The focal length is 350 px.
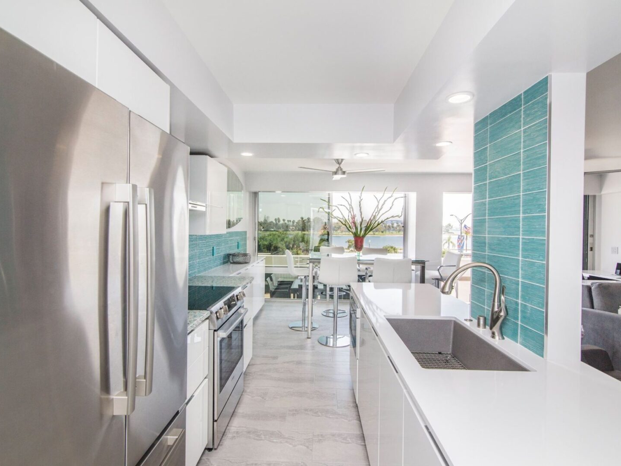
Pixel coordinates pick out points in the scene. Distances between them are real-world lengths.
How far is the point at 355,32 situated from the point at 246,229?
470cm

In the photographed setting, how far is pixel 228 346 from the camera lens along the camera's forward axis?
7.76ft

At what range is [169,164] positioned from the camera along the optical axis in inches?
53.3

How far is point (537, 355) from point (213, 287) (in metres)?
2.19

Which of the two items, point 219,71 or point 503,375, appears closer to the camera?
point 503,375

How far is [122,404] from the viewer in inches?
38.8

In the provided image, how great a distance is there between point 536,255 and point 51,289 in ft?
5.79

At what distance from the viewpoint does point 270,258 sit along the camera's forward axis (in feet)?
21.3

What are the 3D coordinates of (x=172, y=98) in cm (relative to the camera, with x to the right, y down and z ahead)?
(-75, -73, 185)

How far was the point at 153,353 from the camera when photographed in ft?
3.85

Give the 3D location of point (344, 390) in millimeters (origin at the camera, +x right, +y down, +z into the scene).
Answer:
(285, 1345, 2970)

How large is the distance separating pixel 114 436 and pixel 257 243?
556 cm

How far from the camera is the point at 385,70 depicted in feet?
7.29

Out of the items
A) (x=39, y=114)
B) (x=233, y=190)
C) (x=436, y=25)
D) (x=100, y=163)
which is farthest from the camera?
(x=233, y=190)

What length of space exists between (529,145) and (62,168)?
179cm

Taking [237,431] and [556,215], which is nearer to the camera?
[556,215]

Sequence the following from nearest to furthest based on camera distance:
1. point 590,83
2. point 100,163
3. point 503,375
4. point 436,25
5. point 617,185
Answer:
1. point 100,163
2. point 503,375
3. point 436,25
4. point 590,83
5. point 617,185

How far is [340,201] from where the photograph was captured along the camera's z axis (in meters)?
6.52

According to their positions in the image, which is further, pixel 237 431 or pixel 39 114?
pixel 237 431

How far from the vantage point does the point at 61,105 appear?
0.78 m

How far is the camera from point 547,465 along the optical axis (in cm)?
80

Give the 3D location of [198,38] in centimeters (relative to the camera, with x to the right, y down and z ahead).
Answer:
(-61, -105, 184)

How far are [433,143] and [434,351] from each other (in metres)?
1.70
